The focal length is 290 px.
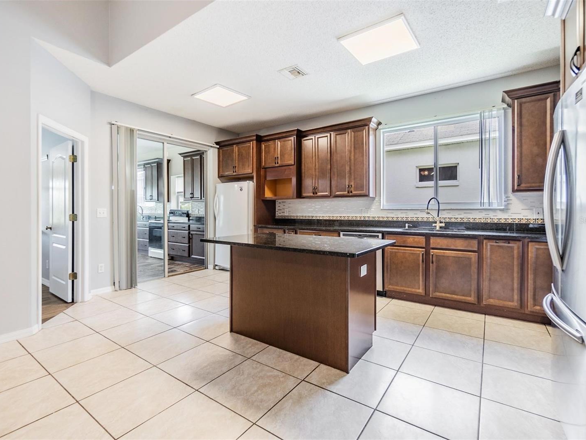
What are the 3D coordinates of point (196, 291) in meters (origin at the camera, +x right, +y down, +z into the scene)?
(-1.39, 1.02, 4.03)

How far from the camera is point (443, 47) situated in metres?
2.88

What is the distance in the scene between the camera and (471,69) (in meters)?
3.37

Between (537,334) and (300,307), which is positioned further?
(537,334)

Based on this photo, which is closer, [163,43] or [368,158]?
[163,43]

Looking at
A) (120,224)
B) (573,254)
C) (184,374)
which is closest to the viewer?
(573,254)

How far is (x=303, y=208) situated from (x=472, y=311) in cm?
302

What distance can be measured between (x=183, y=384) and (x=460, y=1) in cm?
347

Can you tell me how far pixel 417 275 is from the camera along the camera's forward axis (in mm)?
3558

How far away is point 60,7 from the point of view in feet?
9.36

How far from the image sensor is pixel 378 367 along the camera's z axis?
6.91ft

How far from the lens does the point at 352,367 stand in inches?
81.7

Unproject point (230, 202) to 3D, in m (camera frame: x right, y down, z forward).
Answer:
(-1.18, -0.32, 5.30)

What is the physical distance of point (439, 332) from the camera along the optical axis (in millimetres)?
2732

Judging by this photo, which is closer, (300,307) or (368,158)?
(300,307)

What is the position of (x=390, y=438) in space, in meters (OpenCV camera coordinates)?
(0.48, 1.09, 1.44)

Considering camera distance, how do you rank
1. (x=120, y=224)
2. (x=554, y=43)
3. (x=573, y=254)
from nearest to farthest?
(x=573, y=254) → (x=554, y=43) → (x=120, y=224)

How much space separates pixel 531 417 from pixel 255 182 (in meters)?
4.54

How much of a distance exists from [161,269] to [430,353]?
485cm

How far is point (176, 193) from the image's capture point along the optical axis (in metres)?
7.36

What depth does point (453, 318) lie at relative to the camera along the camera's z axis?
3.12 m

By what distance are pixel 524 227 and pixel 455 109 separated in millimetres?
1731

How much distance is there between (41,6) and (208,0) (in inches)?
72.7
